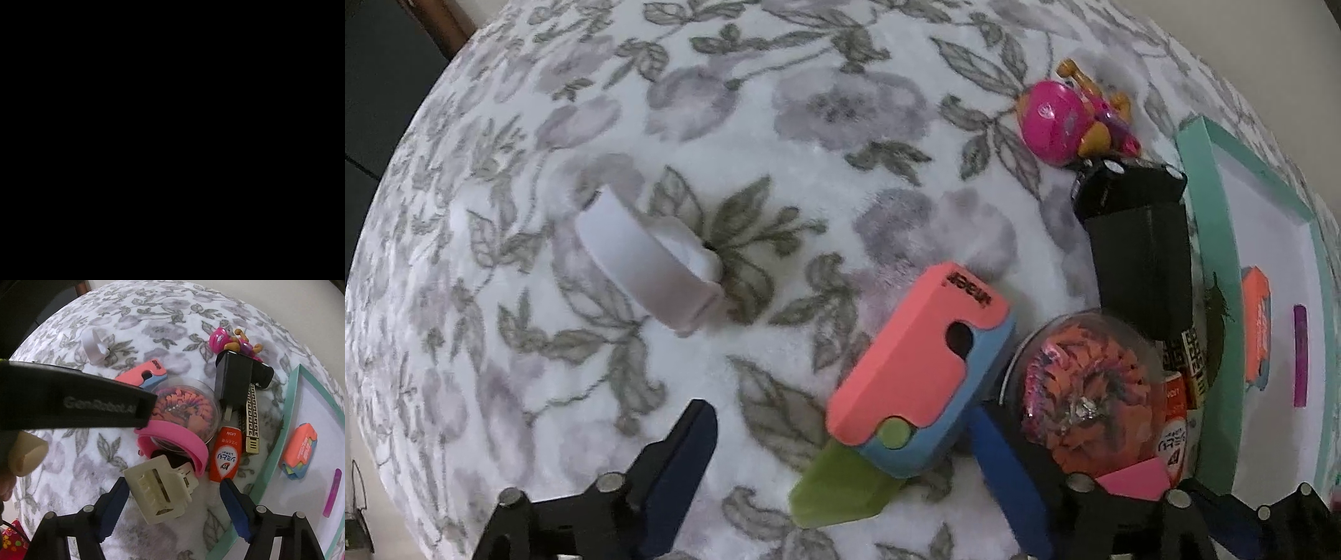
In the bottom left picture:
Q1. Give me the direct distance from the mint-rimmed tray near 289,404 to the spot at pixel 205,340.
A1. 0.148 m

Q2. Give me the direct distance from the spot at pixel 200,469 to the spot at pixel 89,485.
A2. 0.117 m

Q3. Give me the direct distance from the spot at pixel 137,383 to the spot at pixel 191,422.
A3. 0.070 m

Q4. Give me the direct distance from the spot at pixel 65,435 to the spot at pixel 128,330.
A4. 0.192 m

Q5. depth from camera for the spot at pixel 200,469
A5. 0.111 m

Q6. Tell me: the spot at pixel 128,330 or the spot at pixel 137,383, which is nearer the camera?
A6. The spot at pixel 137,383

Q7. distance camera the mint-rimmed tray near 289,404
A7. 0.138 m

Q8. From the camera's viewpoint, is the spot at pixel 205,340 closer in than the spot at pixel 89,485?
A8. No

